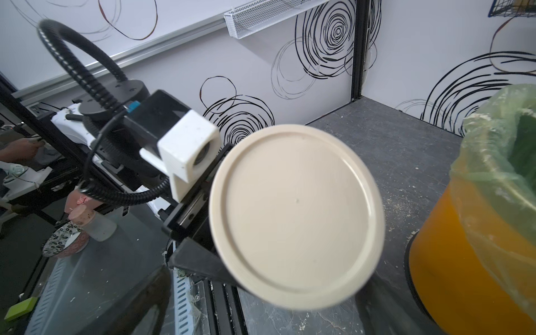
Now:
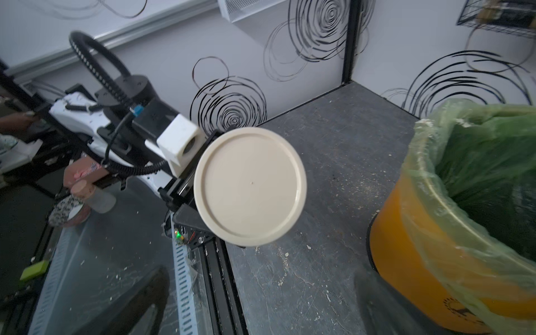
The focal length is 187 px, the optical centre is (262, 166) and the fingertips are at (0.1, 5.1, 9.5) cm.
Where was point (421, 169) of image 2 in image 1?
[494, 171]
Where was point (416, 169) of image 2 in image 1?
[486, 171]
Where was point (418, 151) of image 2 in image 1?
[482, 149]
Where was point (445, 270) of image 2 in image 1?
out of view
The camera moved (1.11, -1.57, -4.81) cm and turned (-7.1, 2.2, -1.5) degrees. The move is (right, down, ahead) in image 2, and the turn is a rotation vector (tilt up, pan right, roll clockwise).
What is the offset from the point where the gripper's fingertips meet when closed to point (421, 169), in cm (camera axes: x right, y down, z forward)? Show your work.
In image 1: (494, 171)
Lens distortion: small
Without the rotation = (494, 171) rotated by (7.1, -2.2, 1.5) degrees = (477, 154)
Parallax in x = 477 − 421 = 56 px
Pixels from centre = 477 − 262 = 215 px
Depth = (focal length × move right − pixels from centre × move ahead) ÷ parallax = (187 × 1.11 − 215 × (-4.81)) ÷ 56 = (207.57 − (-1034.15)) ÷ 56 = 1241.72 ÷ 56 = 22.2 cm
Right of the camera = (x − centre x) × depth ÷ focal length = (421 − 262) × 22.2 ÷ 187 = 18.9 cm
Down from the camera = (y − centre y) × depth ÷ focal length = (169 − 166) × 22.2 ÷ 187 = 0.4 cm
Offset = (right, down, depth) − fingertips = (18.9, 0.4, 22.2) − (0.1, 5.1, 9.5) = (18.8, -4.7, 12.7) cm
Between the fingers? no
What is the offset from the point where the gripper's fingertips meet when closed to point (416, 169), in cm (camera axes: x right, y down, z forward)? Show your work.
In image 1: (486, 171)
Lens distortion: small
Without the rotation = (486, 171) rotated by (7.1, -2.2, 1.5) degrees = (470, 154)
Parallax in x = 470 − 416 = 54 px
Pixels from centre = 470 − 262 = 208 px
Depth = (focal length × move right − pixels from centre × move ahead) ÷ parallax = (187 × 1.11 − 208 × (-4.81)) ÷ 54 = (207.57 − (-1000.48)) ÷ 54 = 1208.05 ÷ 54 = 22.4 cm
Right of the camera = (x − centre x) × depth ÷ focal length = (416 − 262) × 22.4 ÷ 187 = 18.4 cm
Down from the camera = (y − centre y) × depth ÷ focal length = (169 − 166) × 22.4 ÷ 187 = 0.4 cm
Offset = (right, down, depth) − fingertips = (18.4, 0.4, 22.4) − (0.1, 5.1, 9.5) = (18.3, -4.7, 12.9) cm
Between the fingers? no
